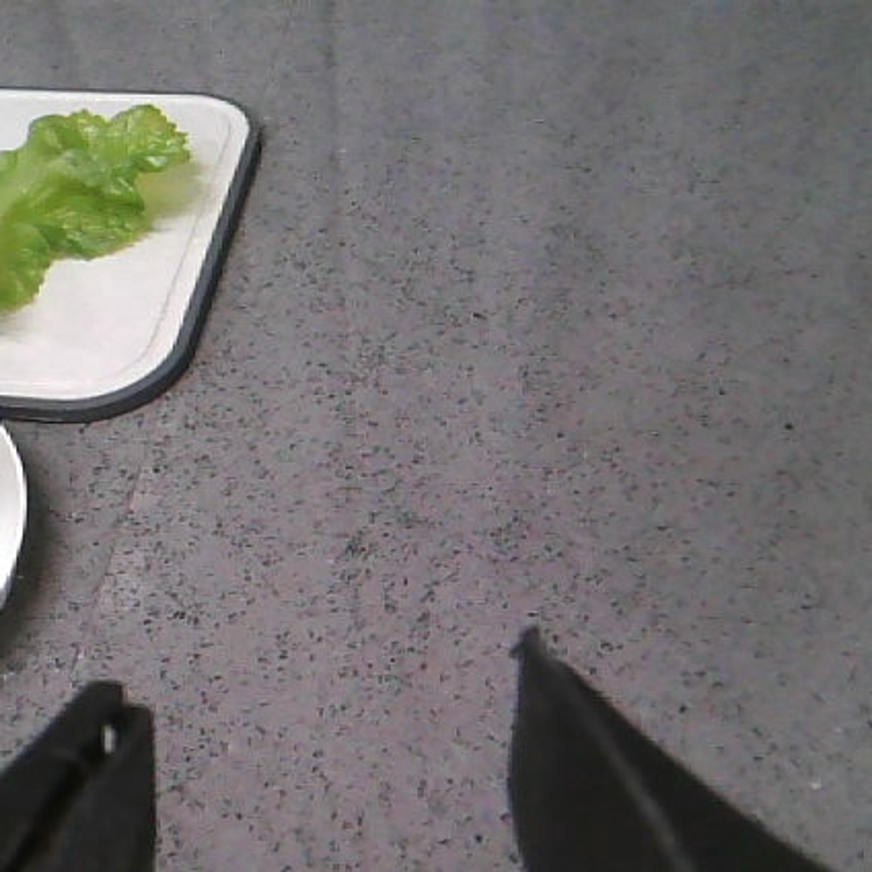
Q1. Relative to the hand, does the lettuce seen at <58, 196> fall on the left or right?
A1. left

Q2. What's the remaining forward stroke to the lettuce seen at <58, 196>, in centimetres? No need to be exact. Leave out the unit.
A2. 38

